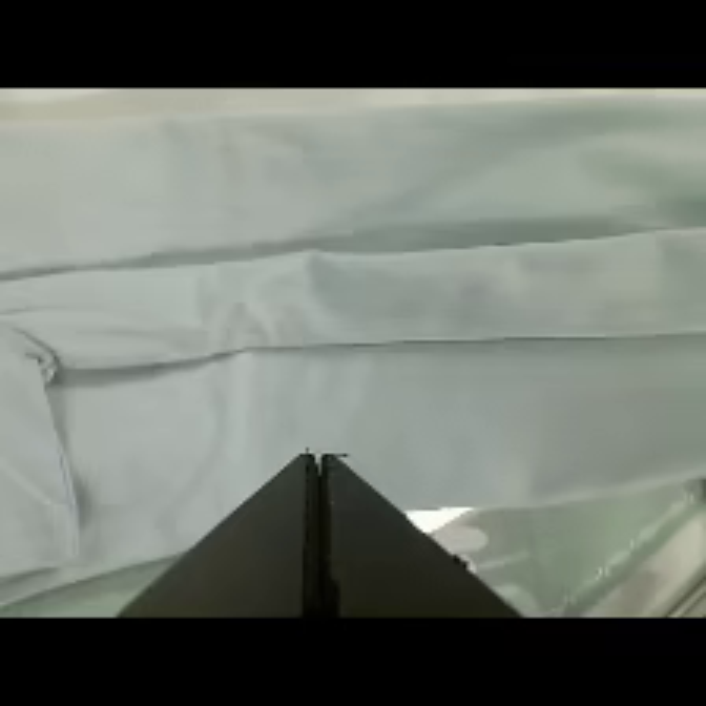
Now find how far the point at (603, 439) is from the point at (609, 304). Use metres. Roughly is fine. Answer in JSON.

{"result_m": 0.09}

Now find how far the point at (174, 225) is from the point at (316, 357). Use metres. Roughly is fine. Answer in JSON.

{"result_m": 0.09}

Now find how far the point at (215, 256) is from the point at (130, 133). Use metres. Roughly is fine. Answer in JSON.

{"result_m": 0.06}

